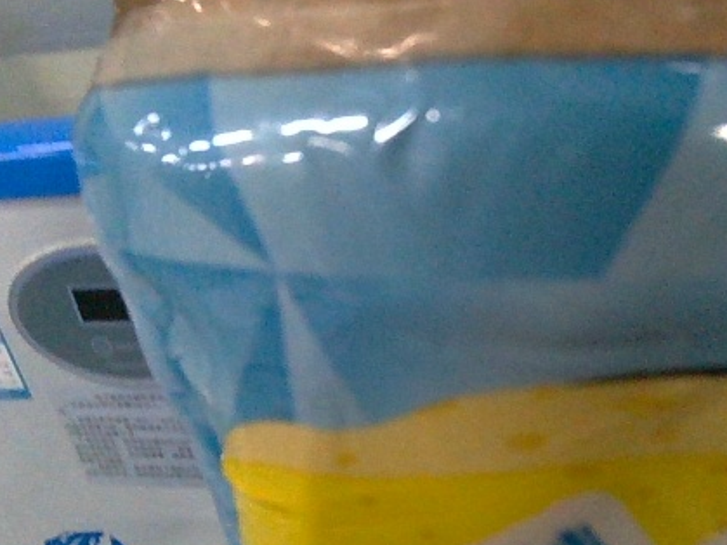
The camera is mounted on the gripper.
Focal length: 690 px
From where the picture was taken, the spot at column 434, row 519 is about 7 cm away.
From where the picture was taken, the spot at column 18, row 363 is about 31 cm away.
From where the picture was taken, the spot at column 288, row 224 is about 12 cm away.
